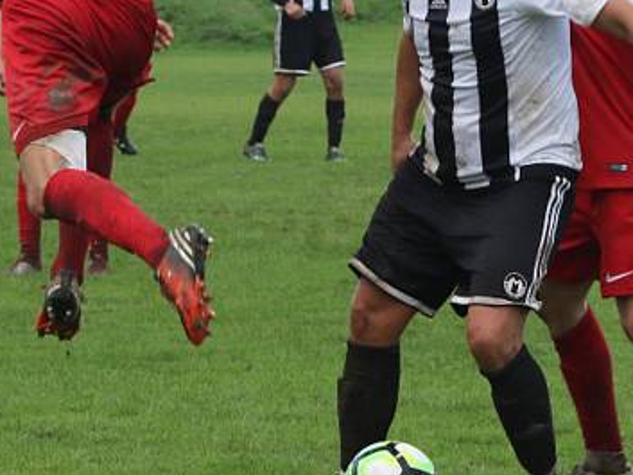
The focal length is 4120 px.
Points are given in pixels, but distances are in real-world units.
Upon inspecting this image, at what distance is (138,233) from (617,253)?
1.40 m

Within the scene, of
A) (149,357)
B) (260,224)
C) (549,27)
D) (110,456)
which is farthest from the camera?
(260,224)

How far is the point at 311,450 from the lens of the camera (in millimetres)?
13904

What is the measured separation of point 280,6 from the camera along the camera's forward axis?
34.1 meters

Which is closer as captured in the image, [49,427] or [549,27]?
[549,27]

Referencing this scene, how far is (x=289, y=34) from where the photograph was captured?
3448 centimetres

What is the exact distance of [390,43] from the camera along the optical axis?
212ft

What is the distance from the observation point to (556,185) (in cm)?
1155

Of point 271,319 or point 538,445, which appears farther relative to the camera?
point 271,319

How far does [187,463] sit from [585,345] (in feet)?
5.32

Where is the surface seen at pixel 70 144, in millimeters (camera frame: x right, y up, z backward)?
(-781, 296, -13089)

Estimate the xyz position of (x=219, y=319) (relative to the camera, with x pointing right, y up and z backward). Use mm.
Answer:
(-450, -384, -19164)

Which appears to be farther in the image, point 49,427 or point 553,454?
point 49,427

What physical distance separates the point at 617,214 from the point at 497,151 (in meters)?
0.47

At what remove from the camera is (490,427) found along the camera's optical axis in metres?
14.6

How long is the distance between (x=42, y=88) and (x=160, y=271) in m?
1.51

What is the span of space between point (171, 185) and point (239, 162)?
3.22 metres

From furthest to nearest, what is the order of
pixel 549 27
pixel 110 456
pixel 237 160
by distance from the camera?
pixel 237 160, pixel 110 456, pixel 549 27

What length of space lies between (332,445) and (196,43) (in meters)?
51.2

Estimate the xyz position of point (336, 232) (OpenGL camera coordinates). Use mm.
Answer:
(120, 33, -25103)

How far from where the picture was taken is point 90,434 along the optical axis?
1440 cm

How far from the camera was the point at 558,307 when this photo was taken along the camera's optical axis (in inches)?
491

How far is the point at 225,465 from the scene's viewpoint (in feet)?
44.2
